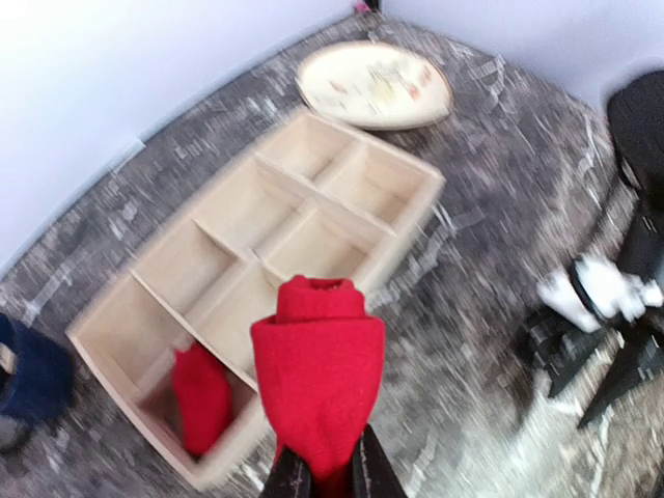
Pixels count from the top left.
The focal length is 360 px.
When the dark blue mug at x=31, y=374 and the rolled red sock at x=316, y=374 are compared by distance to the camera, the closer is the rolled red sock.
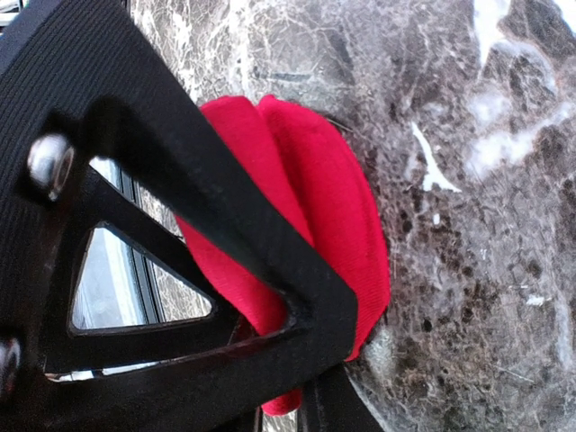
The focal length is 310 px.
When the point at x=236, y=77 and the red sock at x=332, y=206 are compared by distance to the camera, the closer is the red sock at x=332, y=206.
